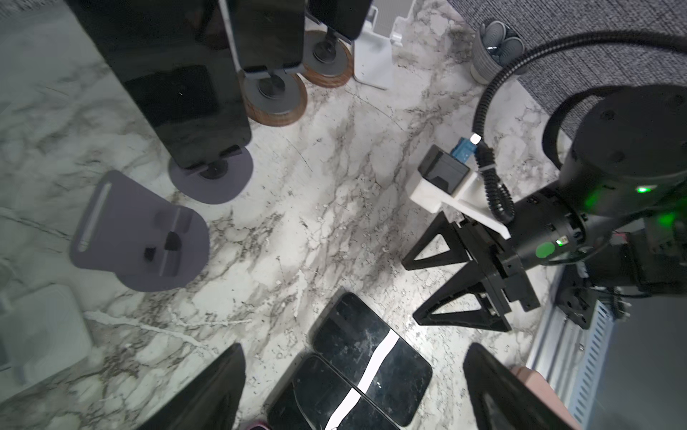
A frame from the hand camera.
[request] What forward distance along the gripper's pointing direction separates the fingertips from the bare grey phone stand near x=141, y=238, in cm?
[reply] ~9.7 cm
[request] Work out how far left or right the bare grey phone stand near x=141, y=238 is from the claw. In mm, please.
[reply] Left: 158 mm
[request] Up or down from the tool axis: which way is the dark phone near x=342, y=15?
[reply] Up
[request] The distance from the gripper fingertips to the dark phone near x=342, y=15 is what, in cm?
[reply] ~35.2 cm
